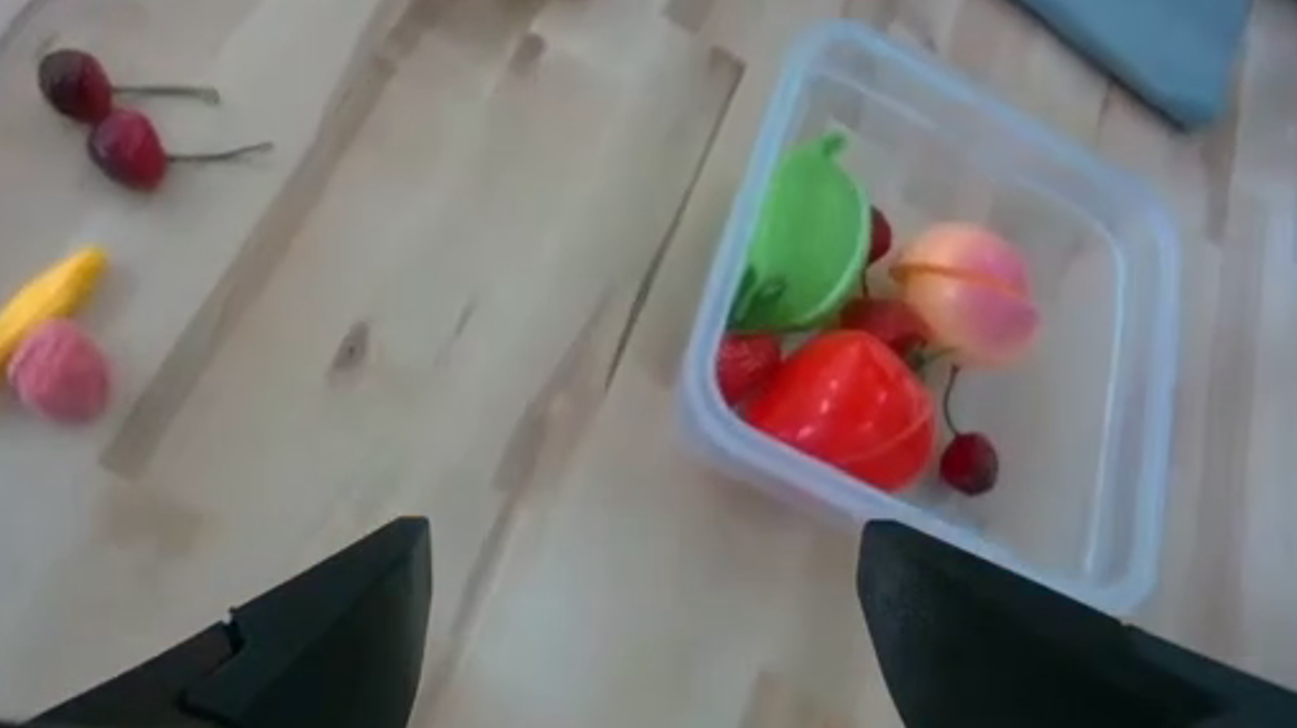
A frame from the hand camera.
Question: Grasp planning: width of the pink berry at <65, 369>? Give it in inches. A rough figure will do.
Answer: My estimate is 1 in.

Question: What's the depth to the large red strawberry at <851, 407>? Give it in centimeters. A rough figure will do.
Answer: I'd estimate 26 cm.

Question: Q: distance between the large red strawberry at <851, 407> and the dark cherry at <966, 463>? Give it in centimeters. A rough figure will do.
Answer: It comes to 8 cm.

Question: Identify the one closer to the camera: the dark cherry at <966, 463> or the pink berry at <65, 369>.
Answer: The nearer one is the pink berry.

